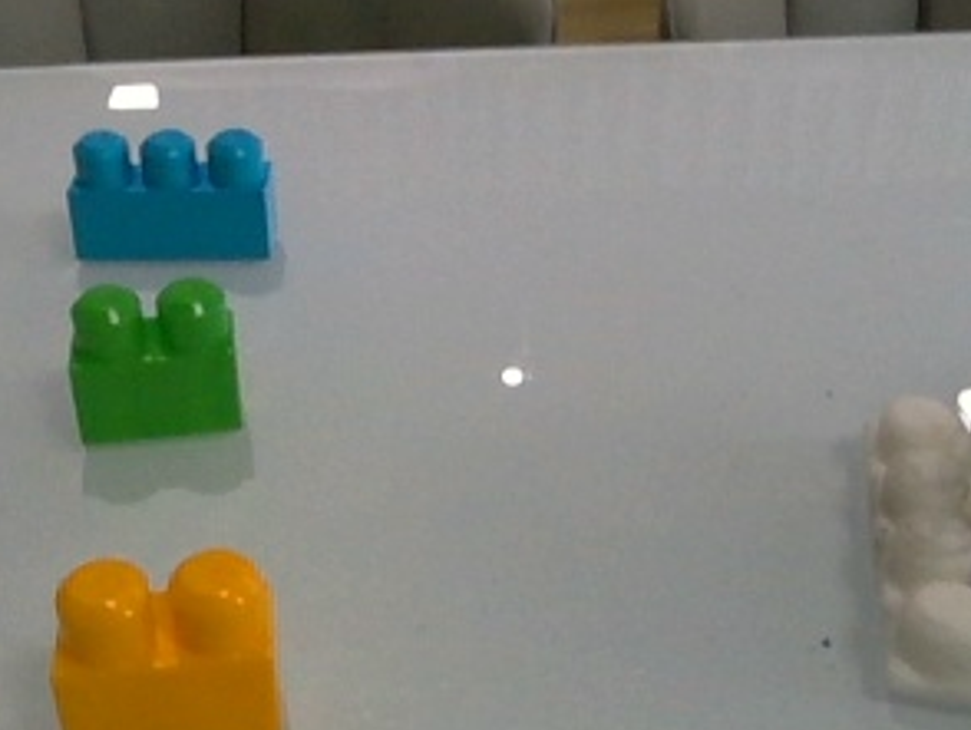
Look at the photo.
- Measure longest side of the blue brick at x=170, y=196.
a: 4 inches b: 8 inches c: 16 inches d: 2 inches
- a
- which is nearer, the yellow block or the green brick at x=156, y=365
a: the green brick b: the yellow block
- b
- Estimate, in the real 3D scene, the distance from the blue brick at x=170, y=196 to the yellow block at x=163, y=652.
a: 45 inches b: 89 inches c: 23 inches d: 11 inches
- d
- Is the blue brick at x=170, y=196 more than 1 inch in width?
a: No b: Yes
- b
